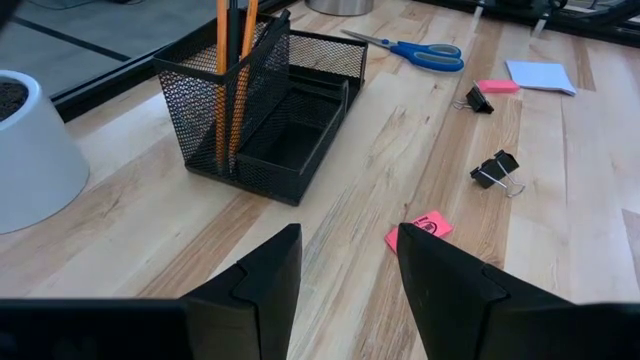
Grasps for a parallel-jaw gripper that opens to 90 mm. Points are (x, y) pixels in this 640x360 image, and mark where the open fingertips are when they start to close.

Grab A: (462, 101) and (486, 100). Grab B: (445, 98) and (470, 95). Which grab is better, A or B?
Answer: A

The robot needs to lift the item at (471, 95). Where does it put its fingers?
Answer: [[455, 105], [495, 100]]

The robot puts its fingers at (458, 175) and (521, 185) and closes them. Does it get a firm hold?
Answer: Yes

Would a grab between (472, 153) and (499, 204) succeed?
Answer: Yes

